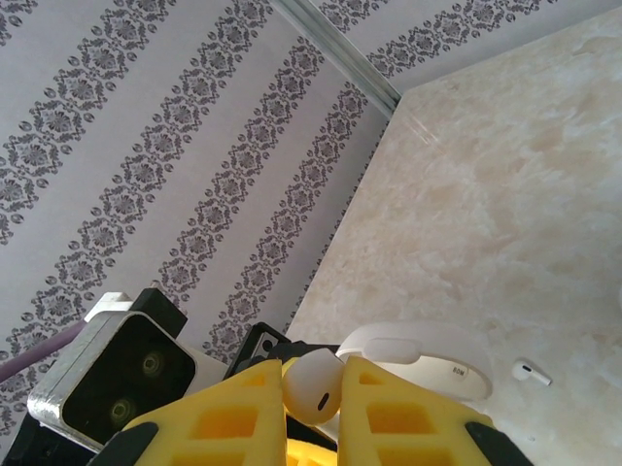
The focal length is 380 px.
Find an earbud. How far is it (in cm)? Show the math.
Pixel: (312, 382)
Edges: (313, 351), (313, 424)
Size in pixels = 424 - 351 = 73 px
Real size: about 1.6 cm
Distance from the camera = focal length * real size / size in pixels = 380 * 1.6 / 73 = 8.3 cm
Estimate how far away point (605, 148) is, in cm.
39.9
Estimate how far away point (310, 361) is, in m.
0.090
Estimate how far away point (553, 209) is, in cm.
41.1
